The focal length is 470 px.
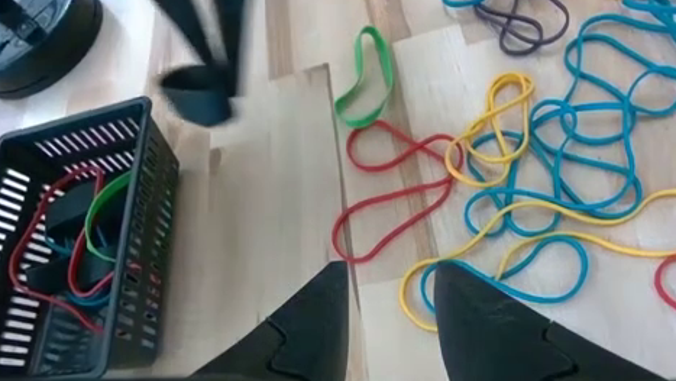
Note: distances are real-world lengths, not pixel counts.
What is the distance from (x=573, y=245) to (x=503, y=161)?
54 millimetres

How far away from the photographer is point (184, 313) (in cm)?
26.2

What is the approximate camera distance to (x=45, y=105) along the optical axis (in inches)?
15.26

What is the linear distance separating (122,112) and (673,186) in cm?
29.2

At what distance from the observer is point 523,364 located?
0.062m

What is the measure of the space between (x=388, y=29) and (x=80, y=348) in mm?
271

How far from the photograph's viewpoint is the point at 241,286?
0.848 ft

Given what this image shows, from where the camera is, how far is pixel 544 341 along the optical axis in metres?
0.066

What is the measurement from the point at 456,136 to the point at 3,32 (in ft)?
1.282

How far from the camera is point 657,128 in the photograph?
0.745 ft

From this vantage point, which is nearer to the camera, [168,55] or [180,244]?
[180,244]

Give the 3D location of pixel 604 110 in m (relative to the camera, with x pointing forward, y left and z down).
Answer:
(0.239, -0.138, -0.041)

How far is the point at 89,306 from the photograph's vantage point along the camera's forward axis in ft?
0.895

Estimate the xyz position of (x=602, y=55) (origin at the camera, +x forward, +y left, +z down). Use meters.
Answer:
(0.254, -0.146, -0.074)

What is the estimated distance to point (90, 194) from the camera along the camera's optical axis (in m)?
0.296

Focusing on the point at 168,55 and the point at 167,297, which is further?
the point at 168,55

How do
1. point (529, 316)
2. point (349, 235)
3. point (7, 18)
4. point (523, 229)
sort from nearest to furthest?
1. point (529, 316)
2. point (523, 229)
3. point (349, 235)
4. point (7, 18)
